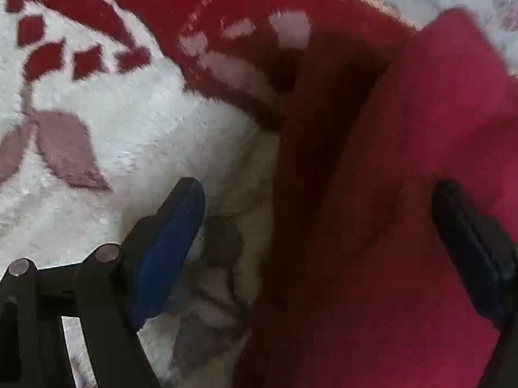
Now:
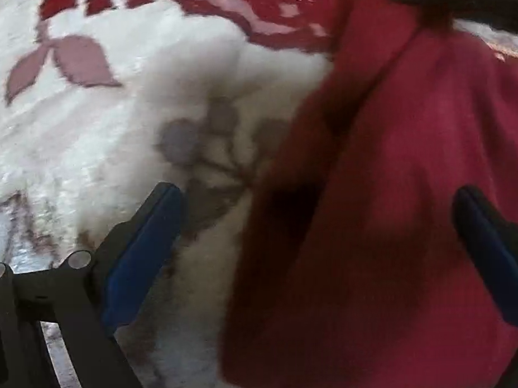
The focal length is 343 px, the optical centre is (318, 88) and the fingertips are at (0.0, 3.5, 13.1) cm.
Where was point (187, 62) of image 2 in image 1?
[185, 158]
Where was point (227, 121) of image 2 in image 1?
[230, 246]
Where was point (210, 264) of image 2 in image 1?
out of view
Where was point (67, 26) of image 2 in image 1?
[52, 95]
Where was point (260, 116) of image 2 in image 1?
[268, 239]
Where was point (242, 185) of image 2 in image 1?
[242, 325]
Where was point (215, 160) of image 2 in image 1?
[214, 294]
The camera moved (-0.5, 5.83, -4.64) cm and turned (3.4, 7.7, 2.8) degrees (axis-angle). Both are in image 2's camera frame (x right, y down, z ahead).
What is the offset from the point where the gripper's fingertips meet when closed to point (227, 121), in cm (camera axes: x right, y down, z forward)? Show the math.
Same point in image 1: (230, 246)
Lens distortion: too large to triangulate
Depth by eye ≈ 16.2 cm
Right of the camera = (x − centre x) × depth ÷ focal length = (227 − 318) × 16.2 ÷ 343 = -4.3 cm
Down from the camera = (y − centre y) × depth ÷ focal length = (121 − 88) × 16.2 ÷ 343 = 1.6 cm
Offset = (right, down, depth) − fingertips = (-4.3, 1.6, 16.2) − (0.0, 3.5, 13.1) = (-4.3, -1.9, 3.1) cm
If I closed now, would that point be between the fingertips? no
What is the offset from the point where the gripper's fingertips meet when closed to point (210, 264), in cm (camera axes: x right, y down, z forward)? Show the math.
Same point in image 1: out of view, so can't triangulate
Depth by eye ≈ 12.1 cm
Right of the camera ≈ -4.4 cm
Down from the camera ≈ 7.1 cm
Offset = (right, down, depth) − fingertips = (-4.4, 7.1, 12.1) − (0.0, 3.5, 13.1) = (-4.4, 3.6, -1.0) cm
If I closed now, would that point be between the fingertips? no
